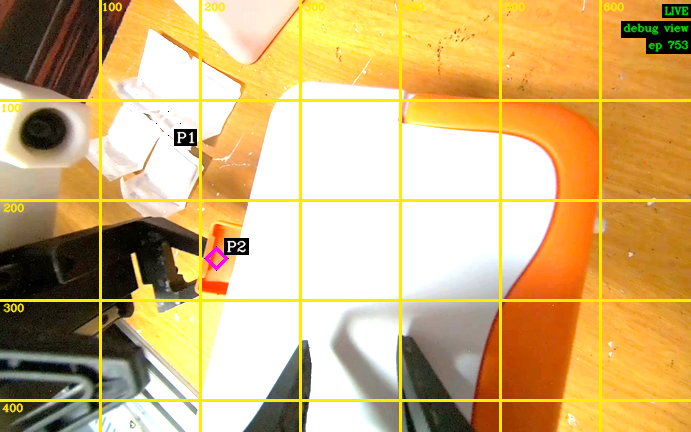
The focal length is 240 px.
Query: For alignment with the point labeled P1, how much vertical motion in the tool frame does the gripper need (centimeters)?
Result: up 4.4 centimeters
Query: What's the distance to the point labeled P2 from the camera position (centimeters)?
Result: 15.6 centimeters
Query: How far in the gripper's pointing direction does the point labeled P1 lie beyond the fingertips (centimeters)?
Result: 28.5 centimeters
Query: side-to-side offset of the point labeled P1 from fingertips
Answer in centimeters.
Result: left 25.4 centimeters
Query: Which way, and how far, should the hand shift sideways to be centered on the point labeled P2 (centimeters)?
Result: left 8.7 centimeters
